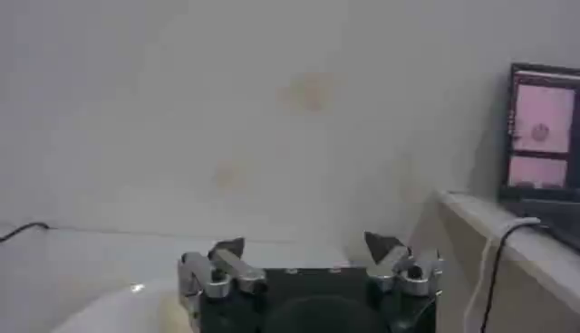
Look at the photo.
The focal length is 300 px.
[request] Distance from the spot at (302, 87) to the spot at (43, 225)?
1: 33.5 centimetres
2: 106.2 centimetres
3: 59.6 centimetres
[reply] 3: 59.6 centimetres
[request] Estimate depth: the spot at (124, 206).
1: 120.9 centimetres
2: 60.4 centimetres
3: 241.8 centimetres
[reply] 2: 60.4 centimetres
[request] What's the distance from my viewpoint to the spot at (182, 193)?
1: 38.3 centimetres
2: 61.1 centimetres
3: 97.5 centimetres
[reply] 2: 61.1 centimetres
[request] Along the viewing direction, how far away is the spot at (43, 225)?
1: 59.6 centimetres
2: 38.3 centimetres
3: 92.8 centimetres
4: 144.3 centimetres
[reply] 1: 59.6 centimetres
